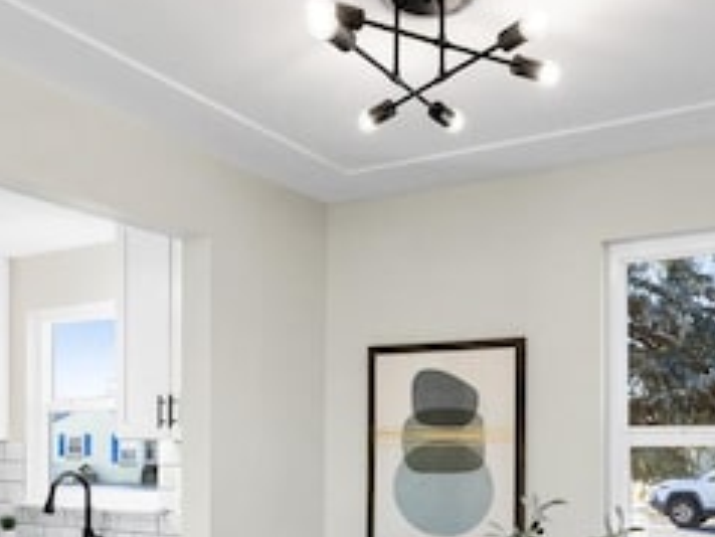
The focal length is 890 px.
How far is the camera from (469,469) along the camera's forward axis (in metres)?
3.15

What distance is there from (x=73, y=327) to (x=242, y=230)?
5.38 feet

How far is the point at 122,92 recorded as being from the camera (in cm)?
258

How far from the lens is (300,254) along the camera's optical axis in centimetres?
348

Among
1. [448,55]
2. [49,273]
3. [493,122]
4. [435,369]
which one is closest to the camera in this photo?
[448,55]

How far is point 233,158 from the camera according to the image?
123 inches

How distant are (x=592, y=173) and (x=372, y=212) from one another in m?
0.88

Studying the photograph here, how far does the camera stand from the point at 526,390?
3.08 metres

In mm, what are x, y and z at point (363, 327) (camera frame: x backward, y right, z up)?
(-3492, 26, -242)

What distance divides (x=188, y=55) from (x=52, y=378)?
2647 mm

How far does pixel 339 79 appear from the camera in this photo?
2489 mm

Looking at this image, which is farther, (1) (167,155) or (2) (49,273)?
(2) (49,273)

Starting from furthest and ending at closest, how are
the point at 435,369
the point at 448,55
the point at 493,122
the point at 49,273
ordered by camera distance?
the point at 49,273
the point at 435,369
the point at 493,122
the point at 448,55

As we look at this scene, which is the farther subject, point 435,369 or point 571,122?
point 435,369

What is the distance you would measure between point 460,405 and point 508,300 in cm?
42

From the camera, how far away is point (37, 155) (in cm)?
247

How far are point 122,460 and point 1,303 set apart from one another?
108cm

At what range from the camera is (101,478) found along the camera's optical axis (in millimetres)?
4206

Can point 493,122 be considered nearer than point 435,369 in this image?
Yes

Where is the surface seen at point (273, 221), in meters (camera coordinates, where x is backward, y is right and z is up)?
(-3.37, -0.31, 0.16)

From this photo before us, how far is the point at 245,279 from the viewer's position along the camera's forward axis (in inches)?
126

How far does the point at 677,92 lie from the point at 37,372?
11.0ft

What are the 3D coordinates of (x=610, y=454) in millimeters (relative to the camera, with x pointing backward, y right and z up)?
(-2921, 858, -630)
